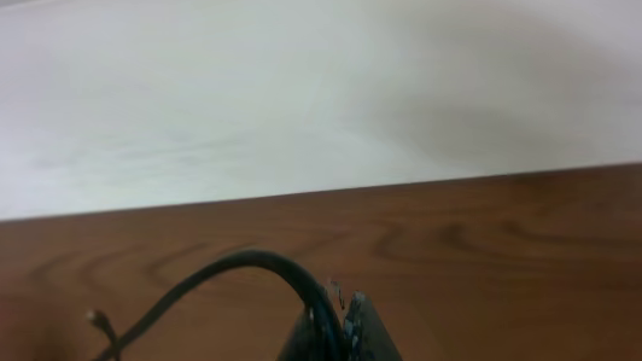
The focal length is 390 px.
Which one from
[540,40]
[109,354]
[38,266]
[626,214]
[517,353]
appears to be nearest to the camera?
[540,40]

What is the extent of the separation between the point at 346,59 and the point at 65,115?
1.026ft

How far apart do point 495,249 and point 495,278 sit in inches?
1.46

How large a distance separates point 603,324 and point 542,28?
0.33m

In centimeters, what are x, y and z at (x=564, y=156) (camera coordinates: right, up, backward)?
(31.0, 3.1, -49.0)

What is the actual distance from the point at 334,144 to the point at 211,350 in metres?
0.31

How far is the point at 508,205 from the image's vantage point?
507mm

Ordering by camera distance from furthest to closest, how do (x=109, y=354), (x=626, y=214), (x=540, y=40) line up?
(x=109, y=354), (x=626, y=214), (x=540, y=40)

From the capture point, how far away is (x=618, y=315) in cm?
42.1

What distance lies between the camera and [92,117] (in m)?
0.43

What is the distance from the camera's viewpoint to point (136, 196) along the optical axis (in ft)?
1.95

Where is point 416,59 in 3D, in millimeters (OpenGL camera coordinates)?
(87, 110, -356)

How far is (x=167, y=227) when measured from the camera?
607 millimetres

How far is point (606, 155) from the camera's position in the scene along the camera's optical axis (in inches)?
19.14

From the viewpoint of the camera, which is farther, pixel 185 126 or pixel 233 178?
pixel 233 178

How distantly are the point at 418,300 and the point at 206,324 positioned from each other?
10.91 inches

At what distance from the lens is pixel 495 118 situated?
42.8 cm

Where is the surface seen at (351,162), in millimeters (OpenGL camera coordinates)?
(40, 23, -507)

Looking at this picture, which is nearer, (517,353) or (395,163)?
(517,353)

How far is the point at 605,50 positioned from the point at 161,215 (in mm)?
601

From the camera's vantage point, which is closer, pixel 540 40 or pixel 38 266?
pixel 540 40

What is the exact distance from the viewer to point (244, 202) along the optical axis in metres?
0.60

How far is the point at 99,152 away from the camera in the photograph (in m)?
0.49
